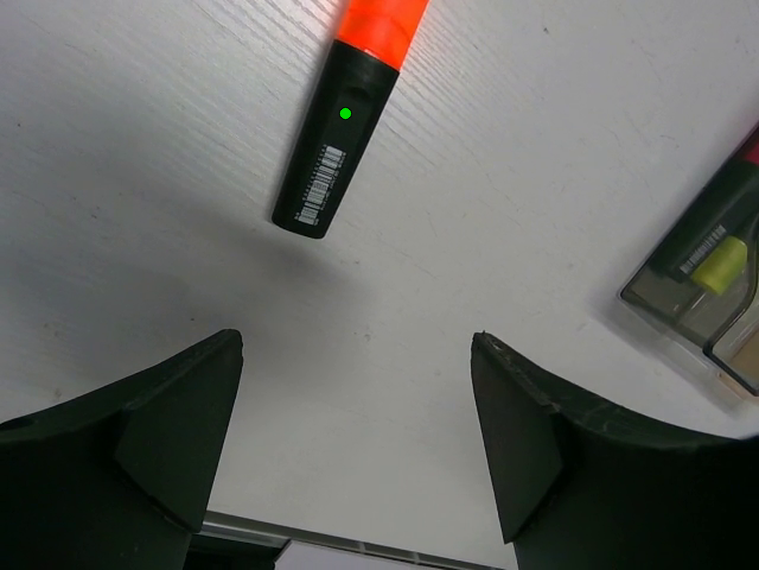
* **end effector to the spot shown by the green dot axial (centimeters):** 8
